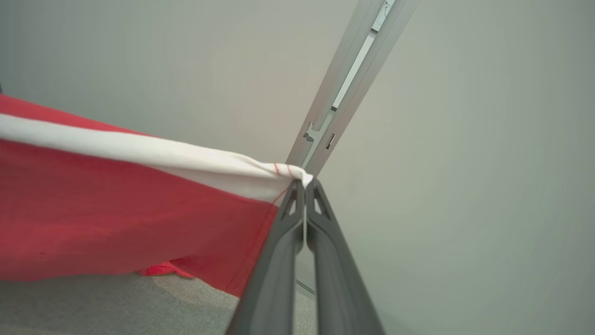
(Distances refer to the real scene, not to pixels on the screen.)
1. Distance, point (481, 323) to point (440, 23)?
70 cm
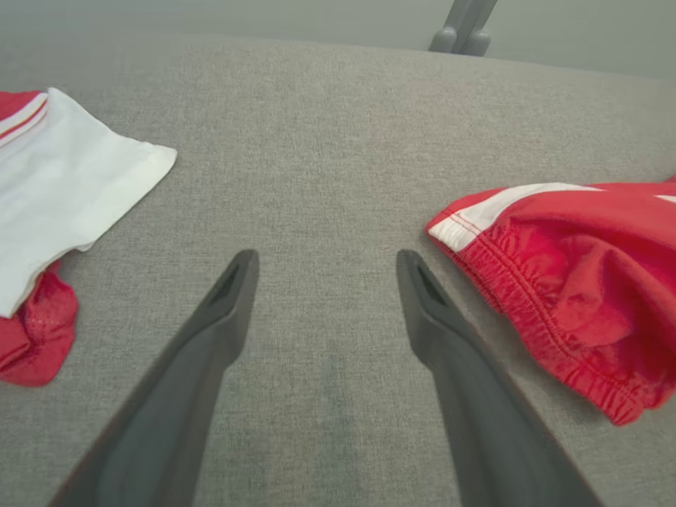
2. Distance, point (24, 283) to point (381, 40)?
63 cm
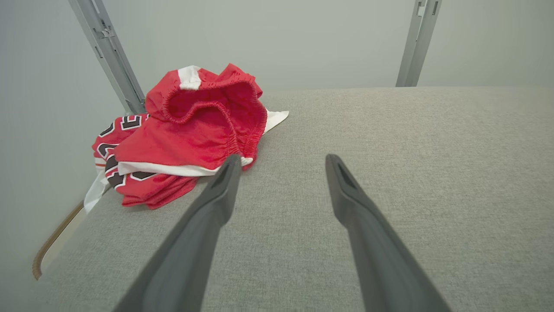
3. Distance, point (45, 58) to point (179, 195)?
56 cm
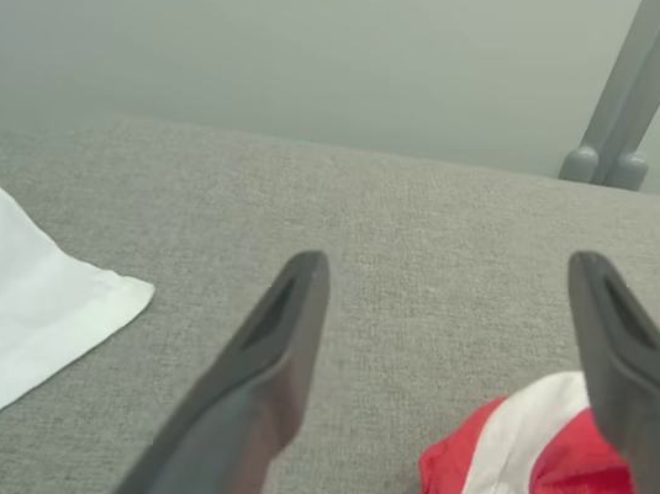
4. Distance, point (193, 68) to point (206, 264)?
43 cm
